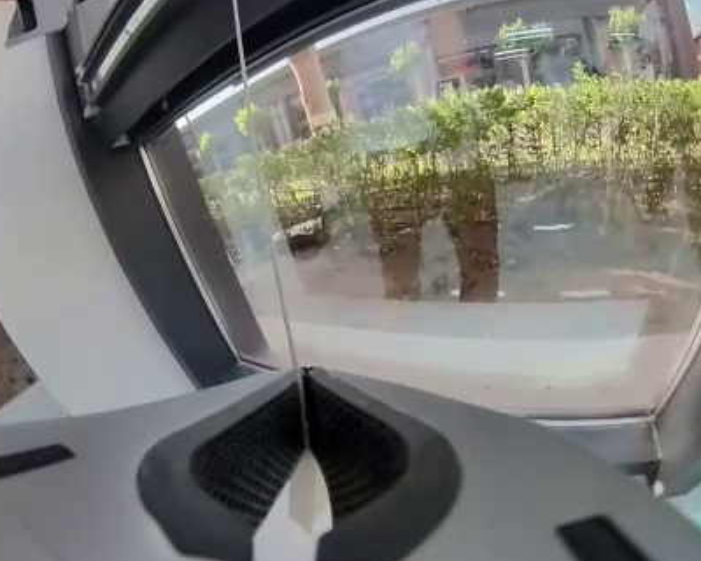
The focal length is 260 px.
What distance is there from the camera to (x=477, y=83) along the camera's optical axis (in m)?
0.243

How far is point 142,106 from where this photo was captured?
0.231m

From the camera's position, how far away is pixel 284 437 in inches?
3.73

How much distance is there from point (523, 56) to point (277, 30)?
260 mm

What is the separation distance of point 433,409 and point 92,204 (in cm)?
58.3

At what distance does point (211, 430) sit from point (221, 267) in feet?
1.962

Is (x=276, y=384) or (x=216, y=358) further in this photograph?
(x=216, y=358)

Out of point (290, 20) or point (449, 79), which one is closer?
point (290, 20)

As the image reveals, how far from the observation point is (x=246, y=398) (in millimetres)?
83

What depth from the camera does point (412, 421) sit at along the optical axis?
7.5cm

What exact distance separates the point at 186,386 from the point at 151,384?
0.093m

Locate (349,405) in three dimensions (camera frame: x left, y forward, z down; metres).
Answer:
(0.000, 0.086, 0.042)

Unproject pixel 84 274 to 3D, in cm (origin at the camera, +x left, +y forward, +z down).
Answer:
(48.0, 34.6, 0.8)

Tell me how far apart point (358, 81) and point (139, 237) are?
0.485 metres

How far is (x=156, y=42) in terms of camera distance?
17.0cm

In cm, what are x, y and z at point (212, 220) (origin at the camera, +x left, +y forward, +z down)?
(31.7, 54.8, -13.5)

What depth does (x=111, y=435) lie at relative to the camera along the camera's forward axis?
5.0cm

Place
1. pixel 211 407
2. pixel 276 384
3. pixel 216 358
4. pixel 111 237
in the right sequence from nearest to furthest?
pixel 211 407 < pixel 276 384 < pixel 111 237 < pixel 216 358

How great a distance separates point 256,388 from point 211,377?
64.8 cm

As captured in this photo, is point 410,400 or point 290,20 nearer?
point 410,400

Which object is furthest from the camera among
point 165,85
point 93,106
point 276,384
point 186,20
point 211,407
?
point 93,106

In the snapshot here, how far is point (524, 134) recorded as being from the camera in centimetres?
25.9

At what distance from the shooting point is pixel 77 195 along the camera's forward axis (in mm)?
309
